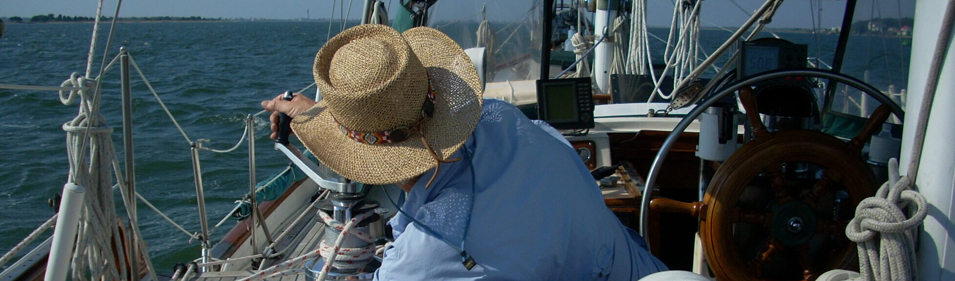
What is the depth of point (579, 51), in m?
5.328
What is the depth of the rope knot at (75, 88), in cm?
183.3
